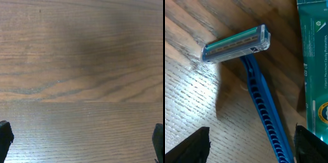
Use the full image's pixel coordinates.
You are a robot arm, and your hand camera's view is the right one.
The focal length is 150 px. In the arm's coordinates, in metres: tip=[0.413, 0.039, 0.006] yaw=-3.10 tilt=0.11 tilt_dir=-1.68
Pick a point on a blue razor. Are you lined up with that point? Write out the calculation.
Blue razor: at (258, 92)
Spot straight below the gripper: (247, 119)
Gap right in the picture: about 0.007 m
Gap up in the picture: about 0.026 m
Picture right, in the arm's axes = (cos(yaw), sin(yaw)) = (cos(-3.10), sin(-3.10)) = (-0.999, -0.042)
Picture up, in the arm's axes = (-sin(yaw), cos(yaw)) = (0.042, -0.999)
Move = gap right * picture right + gap up * picture up = 0.007 * (-0.999, -0.042) + 0.026 * (0.042, -0.999) = (-0.006, -0.026) m
Goal = tip + move = (0.413, 0.039) + (-0.006, -0.026) = (0.407, 0.013) m
Length of the move = sqrt((-0.006)^2 + (-0.026)^2) = 0.027 m
Lined up (within 0.02 m)? 0.027 >= 0.02, so no
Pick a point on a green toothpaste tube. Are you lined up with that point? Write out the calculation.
Green toothpaste tube: at (327, 68)
Spot straight below the gripper: (247, 119)
Gap right in the picture: about 0.045 m
Gap up in the picture: about 0.043 m
Picture right, in the arm's axes = (cos(yaw), sin(yaw)) = (cos(-3.10), sin(-3.10)) = (-0.999, -0.042)
Picture up, in the arm's axes = (-sin(yaw), cos(yaw)) = (0.042, -0.999)
Move = gap right * picture right + gap up * picture up = 0.045 * (-0.999, -0.042) + 0.043 * (0.042, -0.999) = (-0.043, -0.045) m
Goal = tip + move = (0.413, 0.039) + (-0.043, -0.045) = (0.370, -0.006) m
Length of the move = sqrt((-0.043)^2 + (-0.045)^2) = 0.062 m
Lined up (within 0.02 m)? 0.062 >= 0.02, so no
